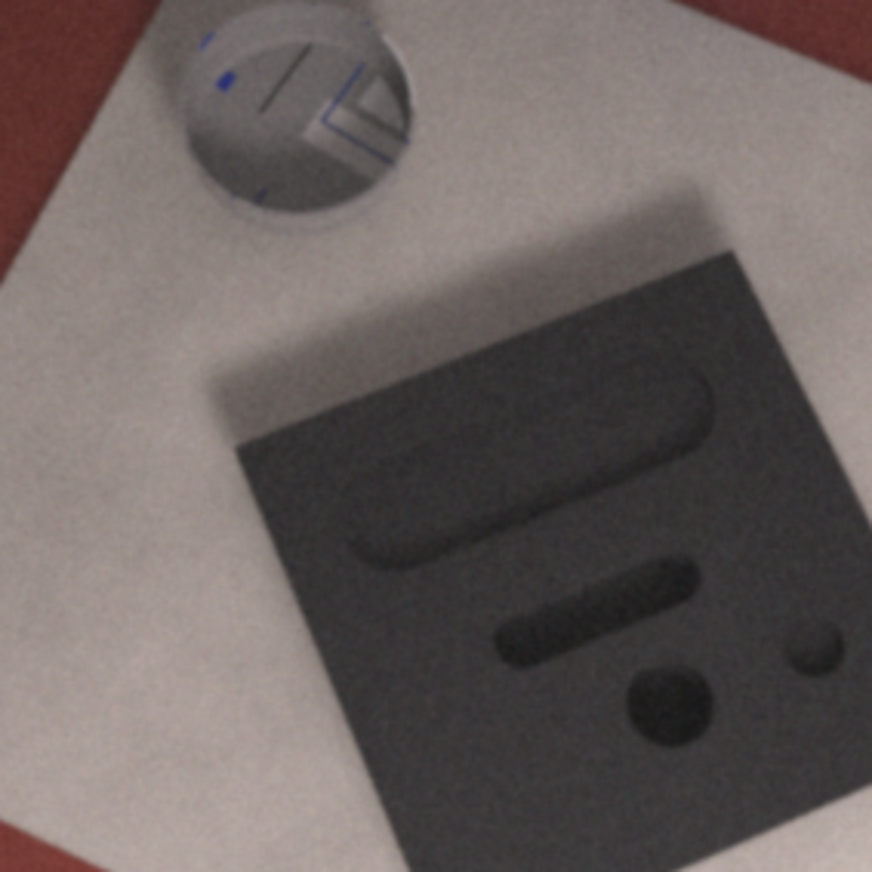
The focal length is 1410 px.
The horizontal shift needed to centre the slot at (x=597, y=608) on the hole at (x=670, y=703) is 3 centimetres.
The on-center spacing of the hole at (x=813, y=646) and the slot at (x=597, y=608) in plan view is 6 centimetres.
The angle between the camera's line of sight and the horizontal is 72 deg.
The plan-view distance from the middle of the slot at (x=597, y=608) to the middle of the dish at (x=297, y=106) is 17 centimetres.
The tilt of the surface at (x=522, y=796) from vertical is 90 deg.
